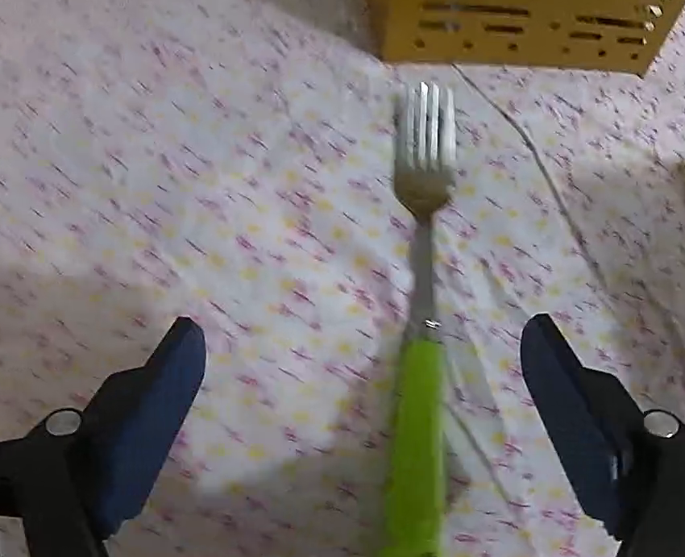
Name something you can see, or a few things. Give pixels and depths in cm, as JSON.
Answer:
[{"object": "fork", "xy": [419, 328], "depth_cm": 16.2}, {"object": "tablecloth", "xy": [39, 167], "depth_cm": 17.5}]

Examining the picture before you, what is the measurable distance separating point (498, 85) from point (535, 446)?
0.502ft

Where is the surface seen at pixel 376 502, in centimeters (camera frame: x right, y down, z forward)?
(1.0, 6.9, 14.1)

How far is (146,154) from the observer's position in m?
0.180

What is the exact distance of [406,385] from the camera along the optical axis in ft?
0.493

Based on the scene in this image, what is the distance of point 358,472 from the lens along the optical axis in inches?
5.67

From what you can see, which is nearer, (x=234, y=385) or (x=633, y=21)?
(x=234, y=385)

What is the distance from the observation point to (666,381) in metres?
0.156

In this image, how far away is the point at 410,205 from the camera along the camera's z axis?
0.178 m

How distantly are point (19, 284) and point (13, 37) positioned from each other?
0.151 m

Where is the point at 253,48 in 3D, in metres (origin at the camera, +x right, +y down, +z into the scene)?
(-0.041, -0.101, 0.203)

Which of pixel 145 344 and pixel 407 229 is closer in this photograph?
pixel 145 344

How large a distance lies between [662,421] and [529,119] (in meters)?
0.159

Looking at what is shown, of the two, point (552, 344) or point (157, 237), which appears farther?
point (157, 237)

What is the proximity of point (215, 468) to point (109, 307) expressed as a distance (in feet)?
0.210

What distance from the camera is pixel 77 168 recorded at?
0.576 feet

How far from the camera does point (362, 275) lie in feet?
0.549

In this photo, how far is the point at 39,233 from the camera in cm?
16.4
